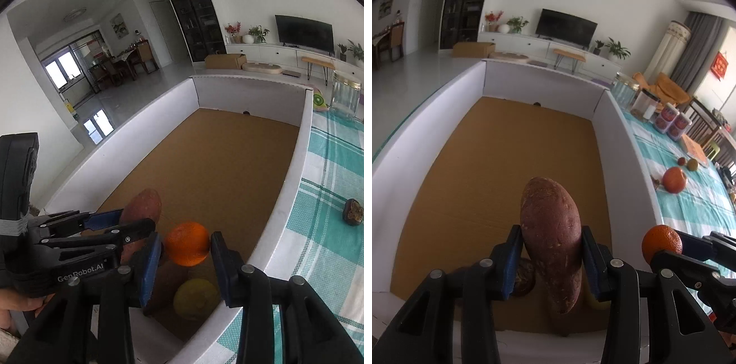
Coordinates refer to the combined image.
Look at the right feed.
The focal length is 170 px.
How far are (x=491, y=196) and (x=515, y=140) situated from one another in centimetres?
12.2

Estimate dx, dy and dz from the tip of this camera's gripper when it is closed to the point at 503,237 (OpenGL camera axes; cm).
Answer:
(-5.7, -3.0, -6.6)

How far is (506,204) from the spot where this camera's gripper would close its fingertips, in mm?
111

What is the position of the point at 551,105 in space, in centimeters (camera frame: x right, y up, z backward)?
(-0.4, 18.4, -38.9)

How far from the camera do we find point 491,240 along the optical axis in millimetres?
189

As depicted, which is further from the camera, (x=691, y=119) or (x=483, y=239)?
(x=691, y=119)

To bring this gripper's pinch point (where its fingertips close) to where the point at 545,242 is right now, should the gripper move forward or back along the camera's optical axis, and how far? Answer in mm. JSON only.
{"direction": "back", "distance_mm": 37}

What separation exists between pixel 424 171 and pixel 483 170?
0.092 metres

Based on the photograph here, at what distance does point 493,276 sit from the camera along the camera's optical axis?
0.223ft

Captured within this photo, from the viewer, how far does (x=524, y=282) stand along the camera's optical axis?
156 mm

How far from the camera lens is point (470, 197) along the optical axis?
21.2 cm

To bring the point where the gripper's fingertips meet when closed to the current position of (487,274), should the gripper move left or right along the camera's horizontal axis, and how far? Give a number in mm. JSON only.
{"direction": "left", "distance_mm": 27}

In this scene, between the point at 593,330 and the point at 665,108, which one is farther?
the point at 665,108

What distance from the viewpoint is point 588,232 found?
105mm

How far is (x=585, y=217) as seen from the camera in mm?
248

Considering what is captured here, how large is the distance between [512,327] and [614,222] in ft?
0.644

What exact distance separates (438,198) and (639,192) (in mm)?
260

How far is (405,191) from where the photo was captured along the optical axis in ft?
0.510

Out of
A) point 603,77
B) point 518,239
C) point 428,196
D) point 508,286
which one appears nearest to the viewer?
point 508,286

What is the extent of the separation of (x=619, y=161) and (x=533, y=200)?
197 mm

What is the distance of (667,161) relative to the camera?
0.448 meters

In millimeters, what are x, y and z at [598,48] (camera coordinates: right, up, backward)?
(712, 2098, -2042)

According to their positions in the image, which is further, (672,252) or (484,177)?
(484,177)

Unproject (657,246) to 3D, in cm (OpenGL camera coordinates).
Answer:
(7.6, -4.6, -10.3)

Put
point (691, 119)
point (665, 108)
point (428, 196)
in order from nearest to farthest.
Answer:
point (428, 196) → point (665, 108) → point (691, 119)

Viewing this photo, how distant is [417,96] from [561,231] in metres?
1.961

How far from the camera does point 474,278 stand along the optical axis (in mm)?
62
